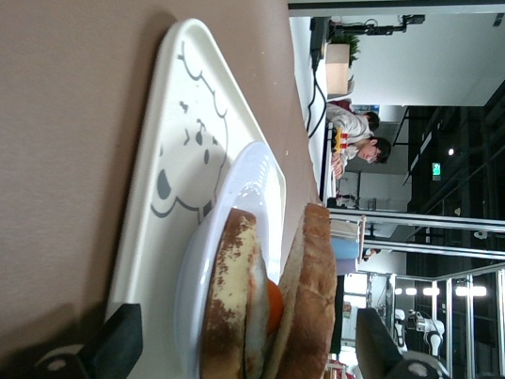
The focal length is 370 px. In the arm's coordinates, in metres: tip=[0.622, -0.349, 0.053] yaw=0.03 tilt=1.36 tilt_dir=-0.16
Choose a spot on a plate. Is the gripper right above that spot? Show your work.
Plate: pixel (251, 185)
Going straight down, the gripper lands at: (194, 318)
Error right in the picture ~ 0.129 m
Error up in the picture ~ 0.028 m
Picture right, in the arm's axes = (cos(yaw), sin(yaw)) = (cos(0.03), sin(0.03)) = (1.000, 0.030)
Picture up, in the arm's axes = (-sin(yaw), cos(yaw)) = (-0.030, 1.000)
Move = error right * picture right + error up * picture up = 0.129 * (1.000, 0.030) + 0.028 * (-0.030, 1.000) = (0.128, 0.032) m
Target = tip + move = (0.622, -0.349) + (0.128, 0.032) = (0.750, -0.317) m
Length of the move = sqrt(0.128**2 + 0.032**2) = 0.132 m
Lined up (within 0.02 m)? 0.132 >= 0.02, so no
